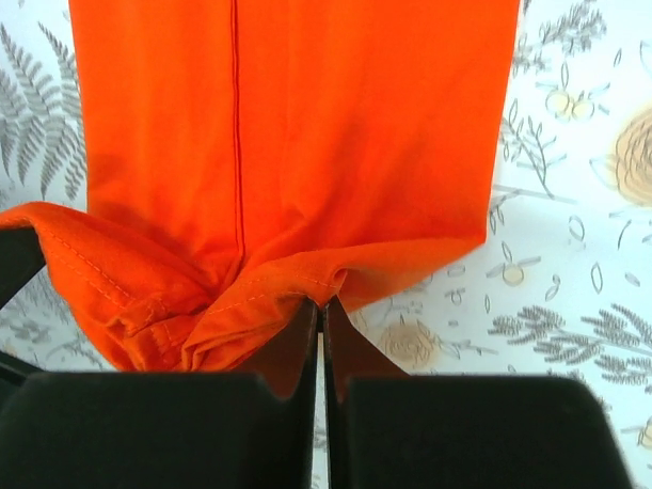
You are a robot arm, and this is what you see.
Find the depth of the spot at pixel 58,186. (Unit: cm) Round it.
26
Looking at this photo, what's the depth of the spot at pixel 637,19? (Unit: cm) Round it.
16
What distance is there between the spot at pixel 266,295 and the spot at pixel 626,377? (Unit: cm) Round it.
17
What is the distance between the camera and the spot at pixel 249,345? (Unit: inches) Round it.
7
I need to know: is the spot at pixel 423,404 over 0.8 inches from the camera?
yep
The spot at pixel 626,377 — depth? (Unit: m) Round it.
0.19
